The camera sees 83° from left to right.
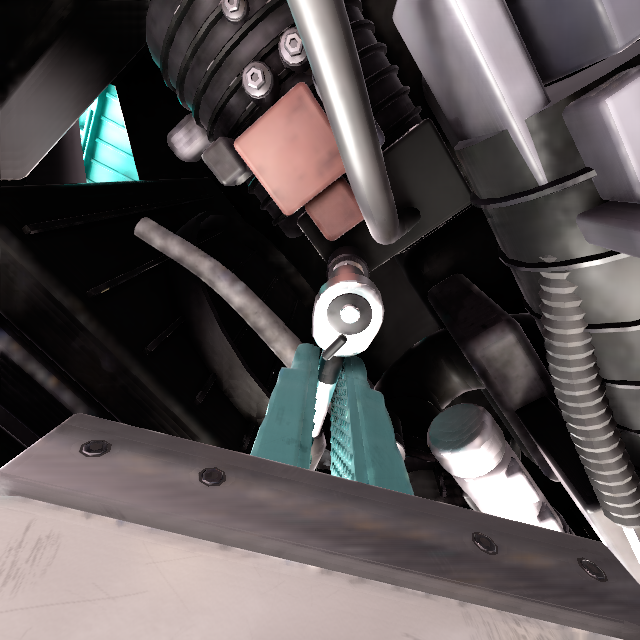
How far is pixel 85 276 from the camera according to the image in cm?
21.5

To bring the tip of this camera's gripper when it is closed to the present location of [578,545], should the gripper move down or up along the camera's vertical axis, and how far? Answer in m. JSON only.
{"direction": "down", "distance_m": 0.019}

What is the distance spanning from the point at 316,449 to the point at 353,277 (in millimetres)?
92

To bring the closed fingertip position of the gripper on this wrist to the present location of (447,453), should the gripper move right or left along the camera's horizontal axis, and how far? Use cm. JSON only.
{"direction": "right", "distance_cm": 5.9}

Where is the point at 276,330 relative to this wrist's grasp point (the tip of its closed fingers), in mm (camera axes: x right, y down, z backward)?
(-33, -19, -61)

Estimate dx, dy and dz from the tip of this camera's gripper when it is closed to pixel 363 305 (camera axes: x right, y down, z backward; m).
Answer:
(0.015, -0.032, 0.038)

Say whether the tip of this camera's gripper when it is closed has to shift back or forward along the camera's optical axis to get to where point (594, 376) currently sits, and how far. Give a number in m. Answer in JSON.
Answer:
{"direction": "back", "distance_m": 0.060}

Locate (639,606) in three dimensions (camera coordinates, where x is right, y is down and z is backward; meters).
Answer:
(0.054, 0.048, -0.061)

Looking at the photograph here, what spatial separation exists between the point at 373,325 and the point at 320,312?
0.075 ft

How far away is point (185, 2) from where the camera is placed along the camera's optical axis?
184 millimetres

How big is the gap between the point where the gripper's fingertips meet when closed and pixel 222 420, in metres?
0.10

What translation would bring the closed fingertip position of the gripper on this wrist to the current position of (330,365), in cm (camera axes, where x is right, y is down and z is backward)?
(0.2, -0.6, 2.1)

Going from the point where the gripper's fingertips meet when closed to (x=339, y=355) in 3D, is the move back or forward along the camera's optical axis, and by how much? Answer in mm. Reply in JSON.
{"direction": "back", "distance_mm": 25}

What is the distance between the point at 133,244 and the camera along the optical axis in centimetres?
27.3

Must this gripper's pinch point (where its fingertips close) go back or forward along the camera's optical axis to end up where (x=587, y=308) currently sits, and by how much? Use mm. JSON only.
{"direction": "back", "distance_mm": 70}

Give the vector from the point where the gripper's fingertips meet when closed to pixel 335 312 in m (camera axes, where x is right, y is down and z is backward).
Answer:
(0.003, -0.029, 0.036)

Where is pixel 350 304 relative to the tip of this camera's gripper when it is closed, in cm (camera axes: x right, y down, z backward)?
(0.9, -3.2, 3.9)

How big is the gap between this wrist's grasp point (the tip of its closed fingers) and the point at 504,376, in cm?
10.5

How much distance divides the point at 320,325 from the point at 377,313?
2.4cm

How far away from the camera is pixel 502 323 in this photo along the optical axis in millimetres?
199
